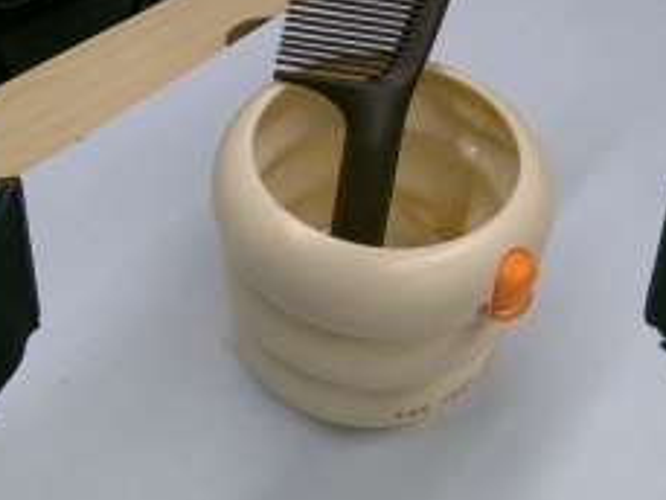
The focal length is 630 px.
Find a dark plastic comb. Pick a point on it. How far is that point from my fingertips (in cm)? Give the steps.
Where the fingertips would meet: pixel (353, 209), depth: about 11.2 cm
Dark plastic comb: pixel (382, 24), depth: about 19.2 cm
Ahead = object depth - fingertip depth = 19.2 - 11.2 = 8.0 cm
Right of the fingertips: about 1.6 cm
Down from the fingertips: about -5.5 cm
Distance = sqrt(ahead^2 + right^2 + down^2) = sqrt(8.0^2 + 1.6^2 + (-5.5)^2) = 9.8 cm
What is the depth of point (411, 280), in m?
0.16
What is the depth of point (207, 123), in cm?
33.6
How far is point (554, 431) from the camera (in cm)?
22.9
